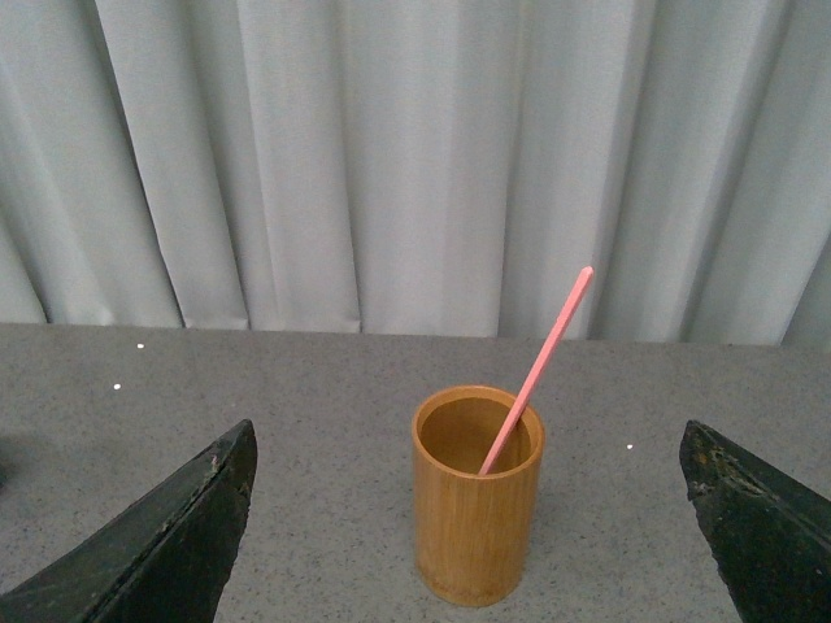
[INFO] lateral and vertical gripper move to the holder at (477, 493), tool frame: right 2.6 cm; down 16.2 cm
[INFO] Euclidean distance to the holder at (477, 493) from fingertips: 20.7 cm
